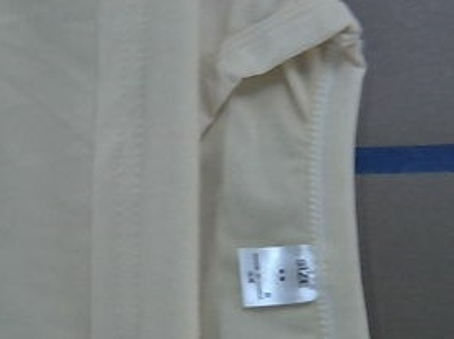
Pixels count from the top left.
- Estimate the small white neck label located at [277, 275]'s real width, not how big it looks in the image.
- 2.6 centimeters
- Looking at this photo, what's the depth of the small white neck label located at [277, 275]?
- 26.4 centimeters
